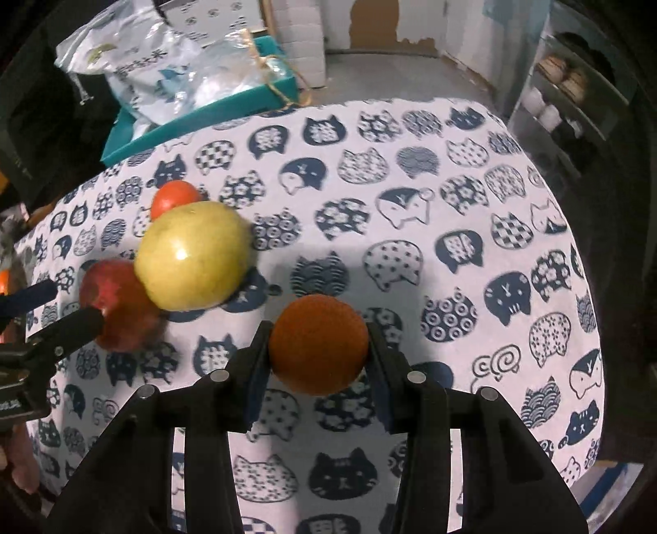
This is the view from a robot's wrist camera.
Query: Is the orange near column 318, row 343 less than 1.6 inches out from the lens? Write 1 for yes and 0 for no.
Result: 0
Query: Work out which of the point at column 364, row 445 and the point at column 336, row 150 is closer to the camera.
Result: the point at column 364, row 445
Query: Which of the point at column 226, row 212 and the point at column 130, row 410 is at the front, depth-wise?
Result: the point at column 130, row 410
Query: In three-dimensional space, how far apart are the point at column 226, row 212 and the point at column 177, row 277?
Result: 2.0 inches
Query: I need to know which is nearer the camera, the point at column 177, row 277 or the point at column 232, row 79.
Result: the point at column 177, row 277
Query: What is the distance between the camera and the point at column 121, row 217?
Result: 8.0 inches
